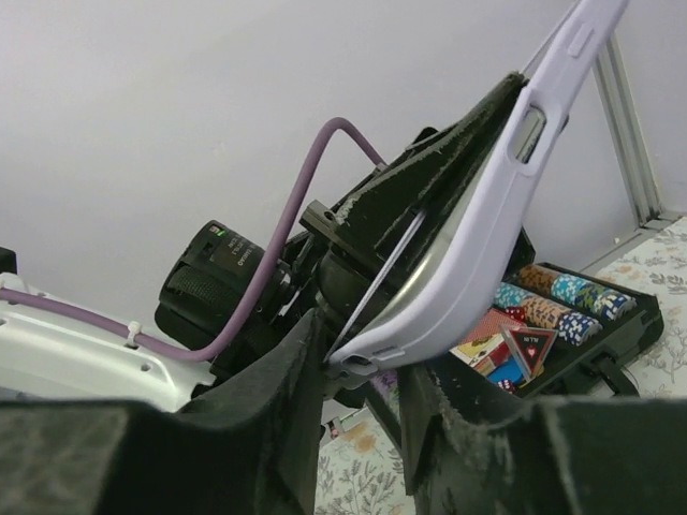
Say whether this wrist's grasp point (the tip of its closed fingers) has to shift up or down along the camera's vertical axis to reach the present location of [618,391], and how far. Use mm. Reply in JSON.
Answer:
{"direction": "down", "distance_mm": 114}

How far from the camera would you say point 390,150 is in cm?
67.2

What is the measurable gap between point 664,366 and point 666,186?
390 millimetres

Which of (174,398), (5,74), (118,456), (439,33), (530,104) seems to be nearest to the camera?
(118,456)

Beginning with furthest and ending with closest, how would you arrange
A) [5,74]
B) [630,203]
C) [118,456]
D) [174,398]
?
[630,203]
[5,74]
[174,398]
[118,456]

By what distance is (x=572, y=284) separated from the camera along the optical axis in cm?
56.7

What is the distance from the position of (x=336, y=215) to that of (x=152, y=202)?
504 millimetres

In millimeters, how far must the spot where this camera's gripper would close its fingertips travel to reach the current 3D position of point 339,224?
48

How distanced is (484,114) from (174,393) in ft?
0.754

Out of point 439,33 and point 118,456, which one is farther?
point 439,33

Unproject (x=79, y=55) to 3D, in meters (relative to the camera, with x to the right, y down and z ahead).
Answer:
(-0.315, -0.242, 0.566)

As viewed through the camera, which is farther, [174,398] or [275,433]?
[174,398]

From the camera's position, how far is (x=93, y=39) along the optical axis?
1.854 feet

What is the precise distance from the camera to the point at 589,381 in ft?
1.549

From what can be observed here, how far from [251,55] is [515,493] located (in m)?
0.646

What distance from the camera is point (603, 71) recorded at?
0.698 meters

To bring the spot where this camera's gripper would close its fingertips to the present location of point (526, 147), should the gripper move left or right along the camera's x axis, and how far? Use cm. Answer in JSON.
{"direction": "right", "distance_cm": 3.3}

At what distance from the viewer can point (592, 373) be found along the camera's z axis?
0.466 metres

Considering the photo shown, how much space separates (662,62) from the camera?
0.624 meters

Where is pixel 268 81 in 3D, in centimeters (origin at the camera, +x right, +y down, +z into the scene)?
(-9.8, -23.3, 61.7)

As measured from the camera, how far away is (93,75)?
573mm

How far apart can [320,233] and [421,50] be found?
54.8 cm

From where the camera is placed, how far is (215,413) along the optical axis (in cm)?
6.9

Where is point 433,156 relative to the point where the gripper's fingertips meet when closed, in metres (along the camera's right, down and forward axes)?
(0.025, -0.054, 0.008)

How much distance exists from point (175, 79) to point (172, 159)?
9.9 cm

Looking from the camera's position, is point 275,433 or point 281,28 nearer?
point 275,433

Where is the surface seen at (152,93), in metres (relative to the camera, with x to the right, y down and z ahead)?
(-0.239, -0.205, 0.592)
